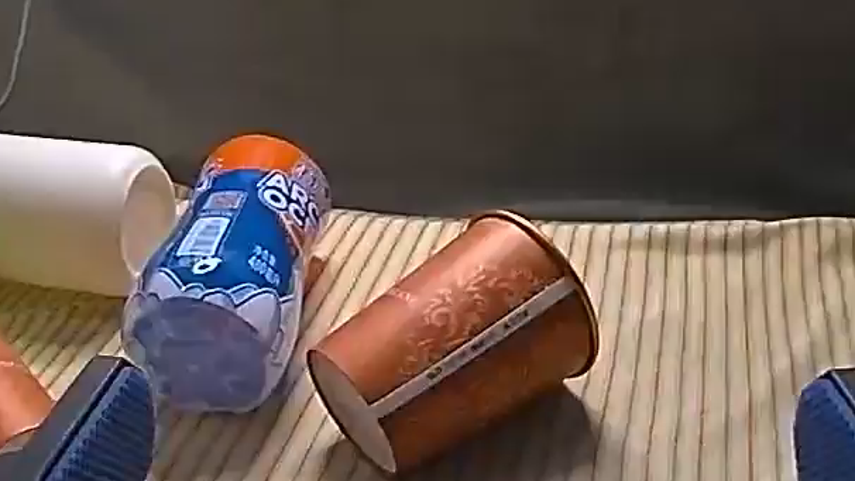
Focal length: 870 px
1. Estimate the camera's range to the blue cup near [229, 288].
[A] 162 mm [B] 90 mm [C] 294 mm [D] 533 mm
C
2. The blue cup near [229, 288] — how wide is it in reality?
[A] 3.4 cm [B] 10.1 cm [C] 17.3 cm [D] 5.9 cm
D
